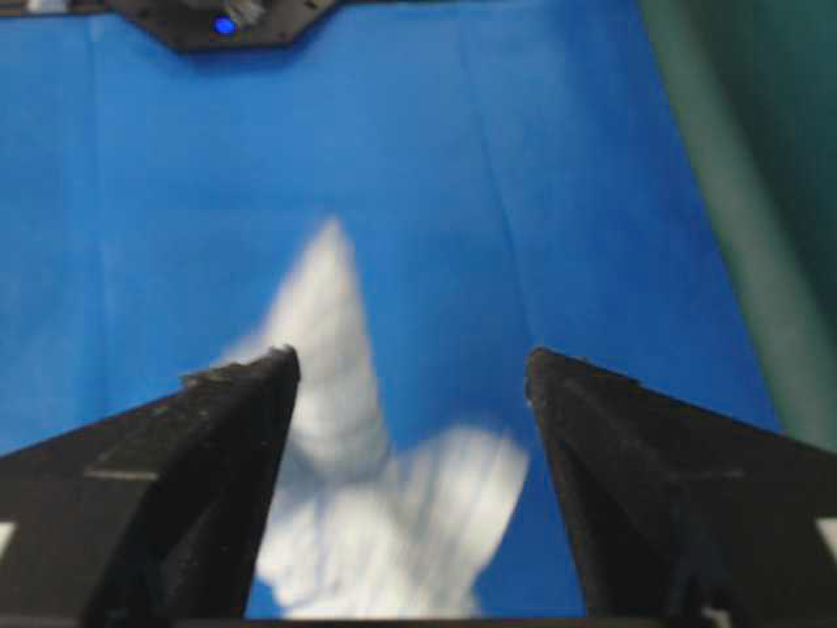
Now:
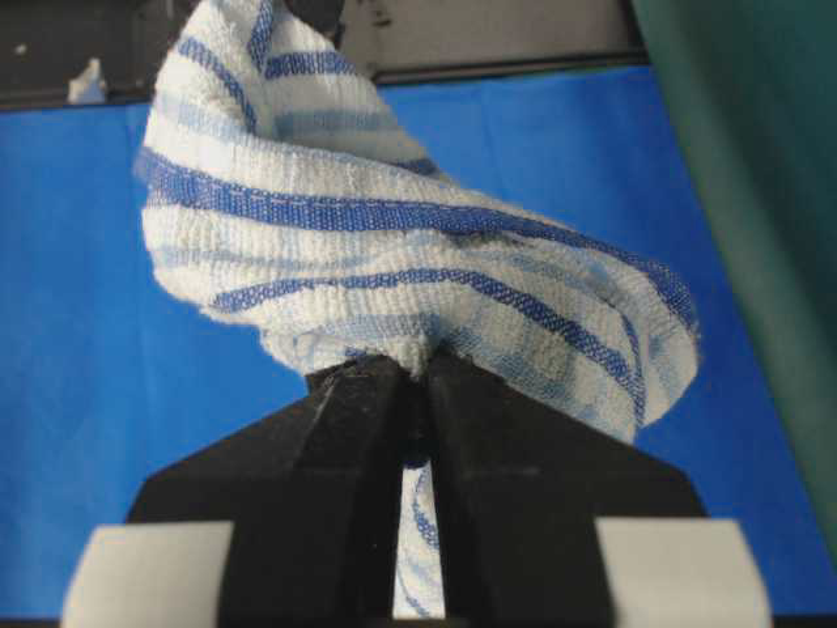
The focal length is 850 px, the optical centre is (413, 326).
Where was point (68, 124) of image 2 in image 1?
[29, 35]
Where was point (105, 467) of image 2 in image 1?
[66, 377]
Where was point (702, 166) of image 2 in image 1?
[679, 88]
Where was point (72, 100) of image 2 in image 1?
[32, 8]
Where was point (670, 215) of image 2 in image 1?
[645, 137]
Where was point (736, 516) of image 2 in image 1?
hidden
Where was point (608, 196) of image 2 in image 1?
[583, 117]
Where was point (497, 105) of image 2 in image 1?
[472, 24]
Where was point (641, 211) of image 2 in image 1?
[616, 132]
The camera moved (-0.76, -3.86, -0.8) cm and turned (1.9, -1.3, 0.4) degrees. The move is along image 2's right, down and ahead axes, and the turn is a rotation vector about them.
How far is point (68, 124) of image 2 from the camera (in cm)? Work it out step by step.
Same point in image 1: (29, 35)
Lens distortion: small
With the camera's turn undone = (29, 35) rotated by (-1.9, 1.3, -0.4) degrees = (54, 71)
Parallax in y = 71 − 124 = -53 px
Pixels from centre = 71 − 326 = -255 px
Depth = (focal length × move down − pixels from centre × move ahead) / parallax = (850 × (-3.86) − (-255) × (-0.8)) / (-53) = (-3281 − 204) / (-53) = -3485 / (-53) = 65.8 cm
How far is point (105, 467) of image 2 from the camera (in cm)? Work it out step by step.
Same point in image 1: (66, 377)
Lens distortion: small
With the camera's turn undone = (66, 377) rotated by (-1.9, 1.3, -0.4) degrees = (88, 407)
Parallax in y = 407 − 467 = -60 px
Pixels from centre = 407 − 326 = 81 px
Depth = (focal length × move down − pixels from centre × move ahead) / parallax = (850 × (-3.86) − 81 × (-0.8)) / (-60) = (-3281 − (-64.8)) / (-60) = -3216.2 / (-60) = 53.6 cm
